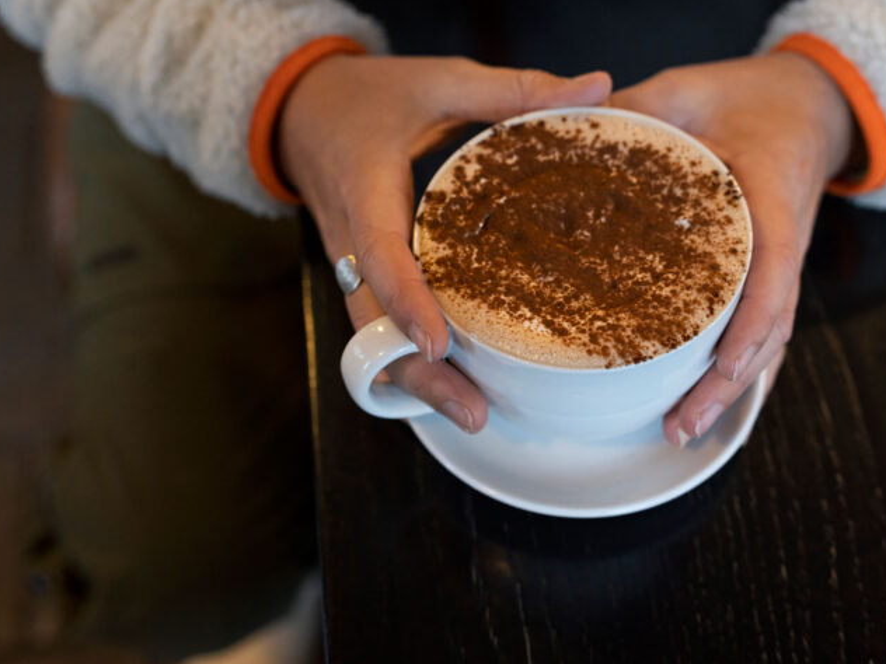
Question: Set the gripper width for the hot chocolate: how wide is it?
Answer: roughly 103 millimeters

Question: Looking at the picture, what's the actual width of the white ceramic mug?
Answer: Something like 118 millimeters.

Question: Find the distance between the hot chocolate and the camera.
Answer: Somewhere near 385 millimeters.

